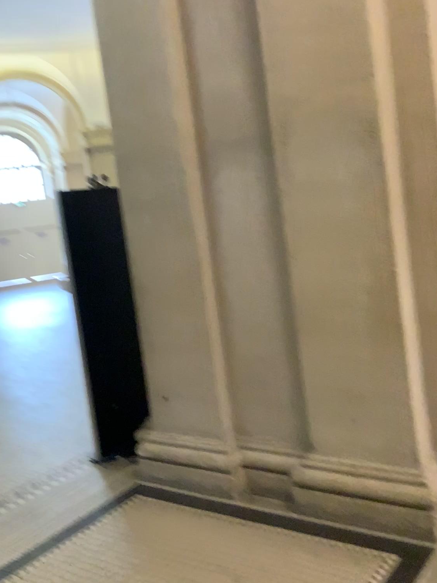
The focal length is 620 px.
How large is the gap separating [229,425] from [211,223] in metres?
1.13

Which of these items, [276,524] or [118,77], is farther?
[118,77]

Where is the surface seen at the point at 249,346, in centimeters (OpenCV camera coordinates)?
(17, 29, 334)

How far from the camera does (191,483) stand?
3.48 m

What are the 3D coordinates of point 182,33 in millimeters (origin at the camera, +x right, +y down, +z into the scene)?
(-191, -1370, 3235)

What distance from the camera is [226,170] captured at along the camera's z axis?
3230 millimetres

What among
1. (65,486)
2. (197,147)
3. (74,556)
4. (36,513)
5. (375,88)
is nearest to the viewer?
(375,88)

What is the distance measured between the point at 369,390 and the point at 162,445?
1367 mm

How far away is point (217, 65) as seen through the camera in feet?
10.4

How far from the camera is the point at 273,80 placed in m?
2.88

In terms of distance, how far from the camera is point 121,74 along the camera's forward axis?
339 centimetres

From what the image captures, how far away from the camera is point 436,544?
8.78 ft

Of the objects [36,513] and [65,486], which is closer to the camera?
[36,513]

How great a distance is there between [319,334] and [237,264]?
611 mm

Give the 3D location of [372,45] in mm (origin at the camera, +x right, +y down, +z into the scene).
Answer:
(658, -1051, 2600)

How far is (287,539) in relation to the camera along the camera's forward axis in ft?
9.56

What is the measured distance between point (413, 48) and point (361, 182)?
24.3 inches

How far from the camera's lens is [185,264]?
3395 mm

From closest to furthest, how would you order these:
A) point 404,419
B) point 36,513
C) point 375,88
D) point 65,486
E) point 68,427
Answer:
point 375,88
point 404,419
point 36,513
point 65,486
point 68,427

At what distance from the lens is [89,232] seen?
4.14 metres

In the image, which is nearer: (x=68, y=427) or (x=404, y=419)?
(x=404, y=419)

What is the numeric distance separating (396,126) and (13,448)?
11.5ft

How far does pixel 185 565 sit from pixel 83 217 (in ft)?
7.55
